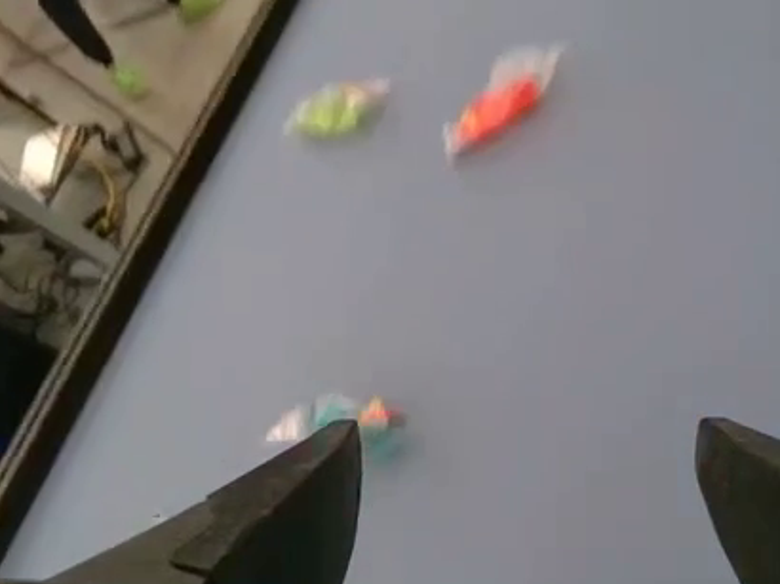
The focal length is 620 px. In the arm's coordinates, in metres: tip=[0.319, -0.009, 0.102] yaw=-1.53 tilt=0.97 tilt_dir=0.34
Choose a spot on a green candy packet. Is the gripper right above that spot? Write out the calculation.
Green candy packet: pixel (335, 113)
Where the gripper would land: (641, 578)
Gap right in the picture ≈ -0.144 m
Gap up in the picture ≈ 0.289 m
Picture right, in the arm's axes = (cos(yaw), sin(yaw)) = (cos(-1.53), sin(-1.53)) = (0.041, -0.999)
Picture up, in the arm's axes = (-sin(yaw), cos(yaw)) = (0.999, 0.041)
Move = gap right * picture right + gap up * picture up = -0.144 * (0.041, -0.999) + 0.289 * (0.999, 0.041) = (0.283, 0.156) m
Goal = tip + move = (0.319, -0.009) + (0.283, 0.156) = (0.602, 0.147) m
Distance to move = sqrt(0.283^2 + 0.156^2) = 0.323 m
Lined up (within 0.02 m)? 0.323 >= 0.02, so no
